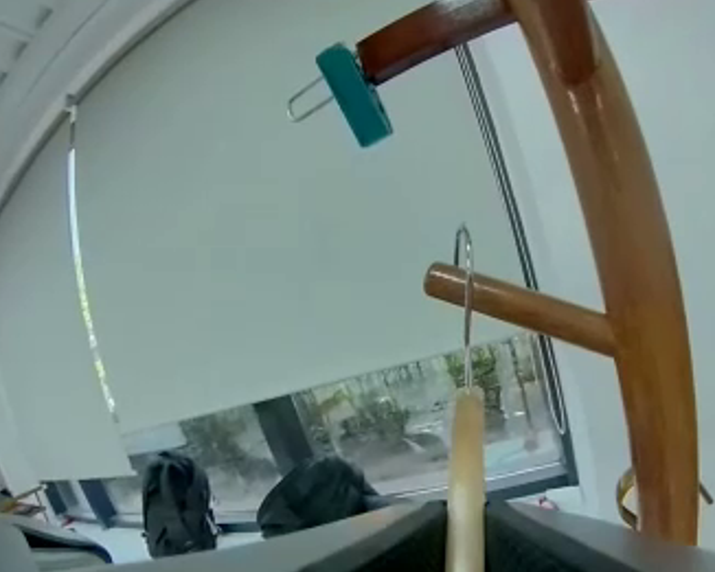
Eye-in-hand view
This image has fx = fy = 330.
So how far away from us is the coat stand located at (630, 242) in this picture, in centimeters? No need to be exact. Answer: 9 centimeters
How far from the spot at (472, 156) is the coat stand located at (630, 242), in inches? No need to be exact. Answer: 32 inches
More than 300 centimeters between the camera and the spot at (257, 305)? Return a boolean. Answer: false
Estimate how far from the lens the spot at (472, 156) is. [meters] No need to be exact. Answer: 0.82 meters
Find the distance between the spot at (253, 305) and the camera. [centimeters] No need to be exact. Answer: 106 centimeters
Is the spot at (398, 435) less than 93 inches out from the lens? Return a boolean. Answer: true
